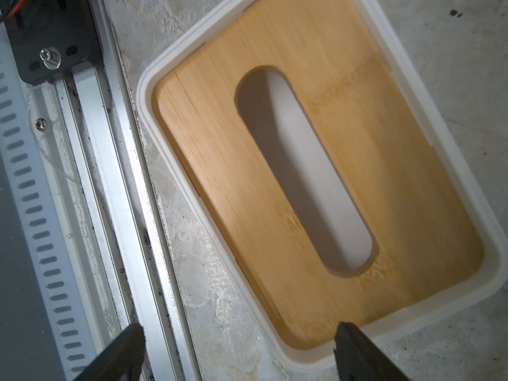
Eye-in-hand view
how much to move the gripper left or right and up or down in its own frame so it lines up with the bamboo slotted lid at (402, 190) 3.8in right; 1.0in up
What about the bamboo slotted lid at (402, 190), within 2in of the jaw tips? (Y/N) N
